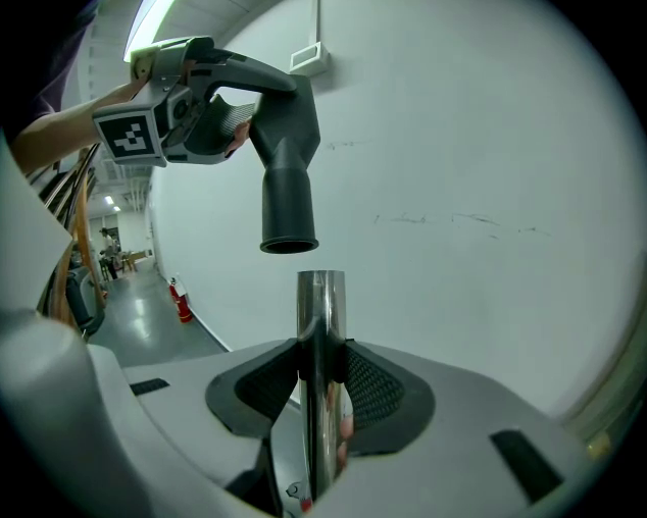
depth of point (x=293, y=280)
(in mm) Tell me briefly.

419 millimeters from the camera.

Which is nearer to the camera, would you say: point (x=454, y=313) or the wand located at (x=320, y=335)? Tell me briefly.

the wand located at (x=320, y=335)

Depth of point (x=331, y=262) from the viewer? (in mm) Tell me briefly.

Somewhere near 352 millimeters.

Estimate depth: point (x=400, y=271). (in mm) Tell me briefly.

Roughly 281 millimeters from the viewpoint.

